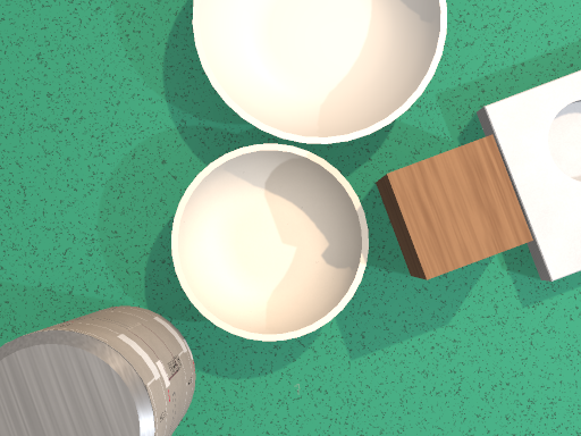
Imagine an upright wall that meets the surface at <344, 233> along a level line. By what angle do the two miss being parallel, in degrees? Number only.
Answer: 41
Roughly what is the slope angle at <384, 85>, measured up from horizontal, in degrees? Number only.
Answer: 39
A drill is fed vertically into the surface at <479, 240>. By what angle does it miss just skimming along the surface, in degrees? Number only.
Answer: 90
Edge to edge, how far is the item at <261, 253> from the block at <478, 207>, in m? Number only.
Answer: 0.012
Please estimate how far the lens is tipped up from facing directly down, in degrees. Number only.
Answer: 2
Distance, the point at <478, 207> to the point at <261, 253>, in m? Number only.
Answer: 0.104
